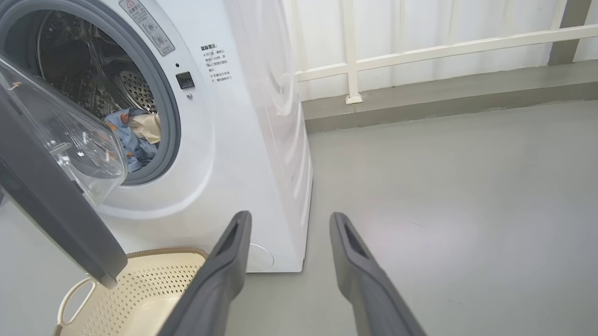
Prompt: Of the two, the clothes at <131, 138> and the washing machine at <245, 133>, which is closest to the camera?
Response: the washing machine

